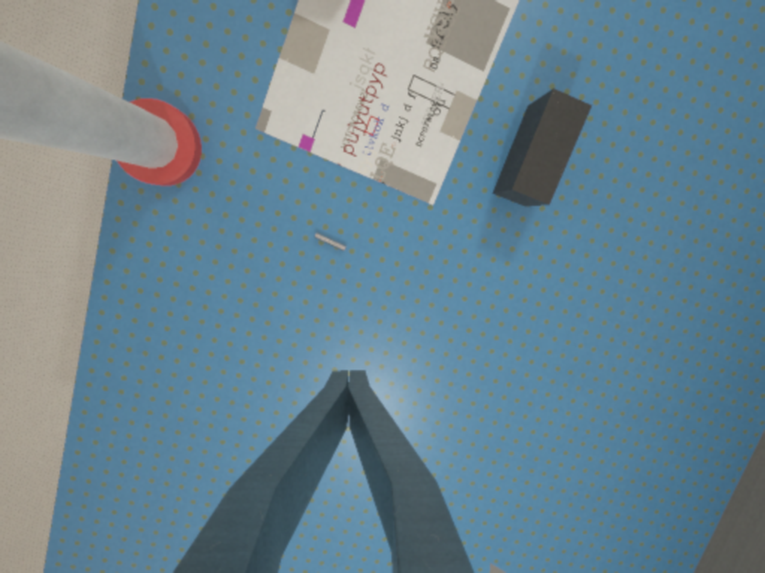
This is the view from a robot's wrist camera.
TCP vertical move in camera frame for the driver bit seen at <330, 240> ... Up
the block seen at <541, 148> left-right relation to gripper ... Right
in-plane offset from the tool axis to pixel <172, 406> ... Left: 24.8 cm, down: 17.0 cm
